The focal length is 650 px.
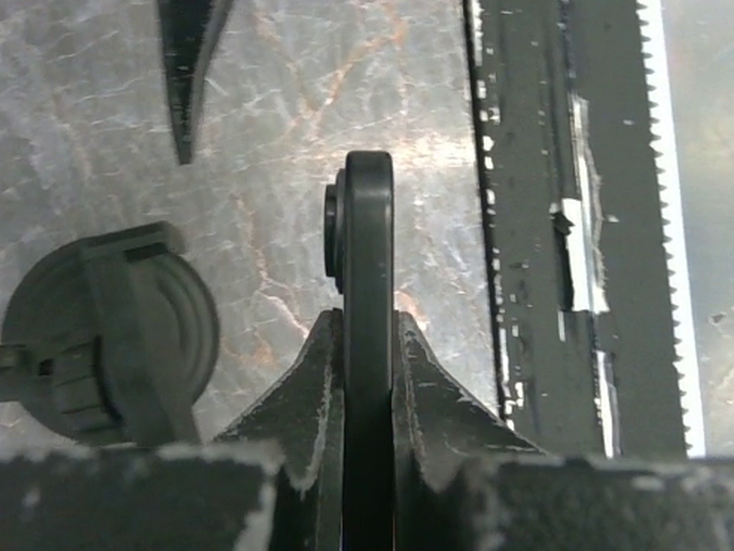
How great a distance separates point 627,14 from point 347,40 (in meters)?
0.183

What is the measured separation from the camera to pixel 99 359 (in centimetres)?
17.6

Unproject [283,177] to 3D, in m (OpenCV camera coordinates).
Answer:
(-0.048, -0.057, 0.375)

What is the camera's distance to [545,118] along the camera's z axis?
1.298 feet

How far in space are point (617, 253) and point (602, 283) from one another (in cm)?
2.2

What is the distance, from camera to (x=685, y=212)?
15.91 inches

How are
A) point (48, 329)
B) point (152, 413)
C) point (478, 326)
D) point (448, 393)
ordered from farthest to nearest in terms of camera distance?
point (478, 326) → point (48, 329) → point (152, 413) → point (448, 393)

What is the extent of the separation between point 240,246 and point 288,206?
3.6cm

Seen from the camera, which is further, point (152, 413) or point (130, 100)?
point (130, 100)

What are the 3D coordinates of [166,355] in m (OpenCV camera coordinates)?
(-0.056, 0.022, 0.182)

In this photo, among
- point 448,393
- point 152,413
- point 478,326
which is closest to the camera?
point 448,393

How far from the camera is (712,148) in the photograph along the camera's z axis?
40.8 centimetres

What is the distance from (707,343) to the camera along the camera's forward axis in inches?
15.88

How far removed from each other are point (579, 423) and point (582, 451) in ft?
0.056

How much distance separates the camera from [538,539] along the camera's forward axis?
0.107 ft

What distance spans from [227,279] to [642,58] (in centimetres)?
29.5

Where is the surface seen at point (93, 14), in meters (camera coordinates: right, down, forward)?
(-0.156, -0.149, 0.363)

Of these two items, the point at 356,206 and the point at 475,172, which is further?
the point at 475,172

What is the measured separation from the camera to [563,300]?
1.296ft

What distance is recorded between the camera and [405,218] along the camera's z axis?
38.3 cm

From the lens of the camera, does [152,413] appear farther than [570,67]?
No

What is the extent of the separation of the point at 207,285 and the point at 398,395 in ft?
0.939

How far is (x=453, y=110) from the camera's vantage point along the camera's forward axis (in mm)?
389
